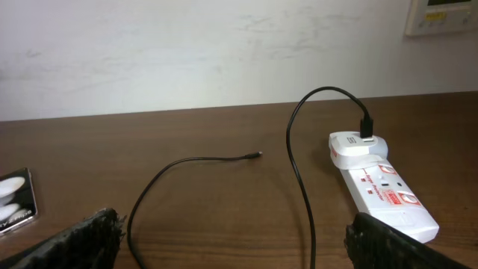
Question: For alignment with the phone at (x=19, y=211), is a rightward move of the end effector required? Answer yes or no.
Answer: no

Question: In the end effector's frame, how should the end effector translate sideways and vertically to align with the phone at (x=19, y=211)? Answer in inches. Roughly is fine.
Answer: It's 13 inches left and 7 inches down.

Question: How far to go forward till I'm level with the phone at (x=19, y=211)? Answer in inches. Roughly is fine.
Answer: The phone at (x=19, y=211) is 8 inches ahead.

